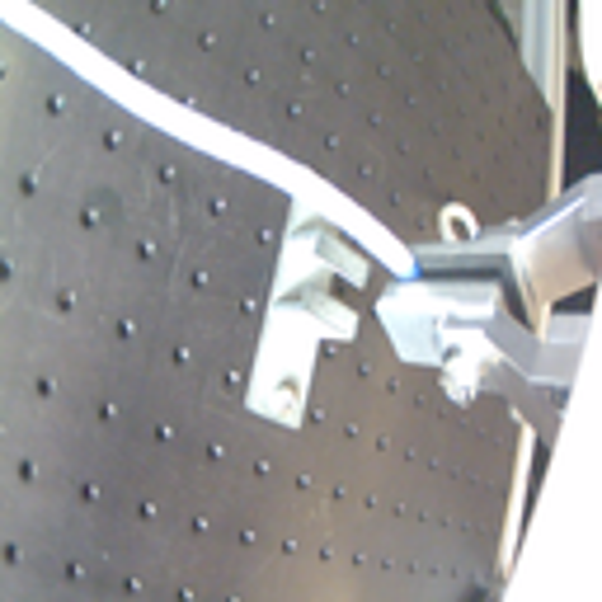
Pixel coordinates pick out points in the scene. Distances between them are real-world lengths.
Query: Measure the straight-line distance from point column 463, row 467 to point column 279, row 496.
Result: 0.147 m
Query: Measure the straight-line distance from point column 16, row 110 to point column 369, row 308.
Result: 0.181 m
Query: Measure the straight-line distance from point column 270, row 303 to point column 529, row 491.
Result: 0.281 m
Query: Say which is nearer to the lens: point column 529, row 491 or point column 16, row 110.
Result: Point column 16, row 110
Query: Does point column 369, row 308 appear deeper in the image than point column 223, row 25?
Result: Yes
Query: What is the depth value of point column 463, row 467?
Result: 0.314 m
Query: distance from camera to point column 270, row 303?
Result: 0.224 m
